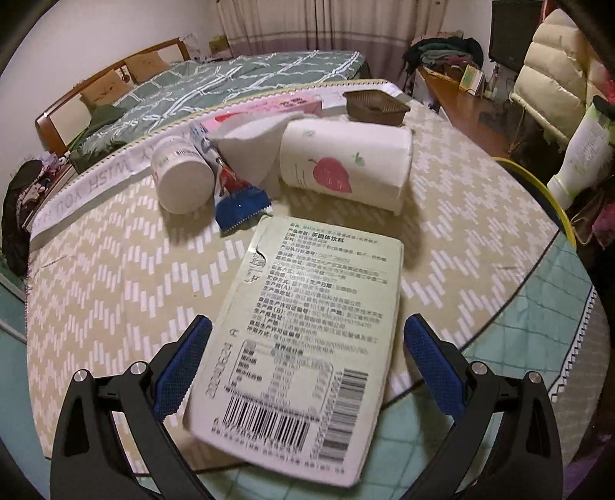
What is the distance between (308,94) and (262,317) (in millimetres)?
307

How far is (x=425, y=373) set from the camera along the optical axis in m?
0.082

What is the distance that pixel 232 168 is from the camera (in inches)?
6.35

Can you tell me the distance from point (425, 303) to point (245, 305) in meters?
0.101

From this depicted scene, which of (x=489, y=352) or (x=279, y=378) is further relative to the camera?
(x=489, y=352)

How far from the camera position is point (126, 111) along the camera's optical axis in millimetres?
1088

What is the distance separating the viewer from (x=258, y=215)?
16.7 centimetres

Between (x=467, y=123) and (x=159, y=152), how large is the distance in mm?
1020

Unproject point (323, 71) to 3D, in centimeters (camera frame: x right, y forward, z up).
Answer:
(9.6, 97.1, 95.3)

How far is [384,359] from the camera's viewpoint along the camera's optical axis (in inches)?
3.22

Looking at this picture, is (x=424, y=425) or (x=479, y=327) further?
(x=479, y=327)

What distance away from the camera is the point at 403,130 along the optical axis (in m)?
0.132

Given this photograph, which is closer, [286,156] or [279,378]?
[279,378]

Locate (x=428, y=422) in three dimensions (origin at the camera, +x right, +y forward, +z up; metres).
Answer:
(0.063, 0.086, -0.087)

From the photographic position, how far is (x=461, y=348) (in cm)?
10.7

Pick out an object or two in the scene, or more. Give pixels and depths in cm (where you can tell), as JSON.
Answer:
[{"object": "brown tray", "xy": [375, 107]}, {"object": "flat pale green carton", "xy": [307, 334], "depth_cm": 9.0}, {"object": "white pill bottle", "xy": [181, 180], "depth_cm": 14.9}, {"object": "blue wrapper", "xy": [240, 200], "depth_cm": 15.3}, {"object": "strawberry", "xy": [332, 174], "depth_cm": 13.7}, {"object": "pink box", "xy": [269, 109], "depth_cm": 20.1}]

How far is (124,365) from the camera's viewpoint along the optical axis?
0.105 metres

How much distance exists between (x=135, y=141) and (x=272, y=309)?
12.01 inches
